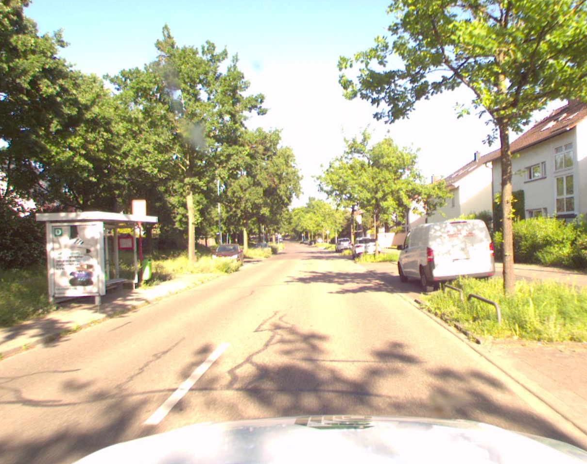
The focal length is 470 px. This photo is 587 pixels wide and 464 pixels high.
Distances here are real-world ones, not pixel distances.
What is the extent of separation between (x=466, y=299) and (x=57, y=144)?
18353 millimetres

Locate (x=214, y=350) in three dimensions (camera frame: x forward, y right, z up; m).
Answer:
(6.68, -1.08, -1.64)

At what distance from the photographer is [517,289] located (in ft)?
32.1

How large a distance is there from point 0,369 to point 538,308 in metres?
7.70

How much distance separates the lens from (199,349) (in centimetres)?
679

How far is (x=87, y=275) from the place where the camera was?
12499mm

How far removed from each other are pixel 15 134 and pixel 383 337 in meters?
19.3

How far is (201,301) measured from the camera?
510 inches

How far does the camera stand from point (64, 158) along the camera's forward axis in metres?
20.3

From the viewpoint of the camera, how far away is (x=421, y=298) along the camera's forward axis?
11.0 metres

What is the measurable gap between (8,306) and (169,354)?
5.92m

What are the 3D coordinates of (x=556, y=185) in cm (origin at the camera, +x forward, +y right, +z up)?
(2673, 1556, 267)

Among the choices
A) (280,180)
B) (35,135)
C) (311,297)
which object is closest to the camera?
(311,297)

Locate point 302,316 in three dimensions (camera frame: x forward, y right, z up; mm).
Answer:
(9469, 207, -1671)

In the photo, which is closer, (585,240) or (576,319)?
(576,319)

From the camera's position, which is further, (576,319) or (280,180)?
(280,180)

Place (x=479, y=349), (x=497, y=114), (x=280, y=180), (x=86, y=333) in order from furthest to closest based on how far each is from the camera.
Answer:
(x=280, y=180) > (x=86, y=333) > (x=497, y=114) > (x=479, y=349)

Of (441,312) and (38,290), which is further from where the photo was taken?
(38,290)

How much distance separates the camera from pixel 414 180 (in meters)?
29.6

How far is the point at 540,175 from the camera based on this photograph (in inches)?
1133

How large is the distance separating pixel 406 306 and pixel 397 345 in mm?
3767

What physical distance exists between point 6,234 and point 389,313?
23.8m

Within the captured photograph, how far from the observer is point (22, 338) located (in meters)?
8.71
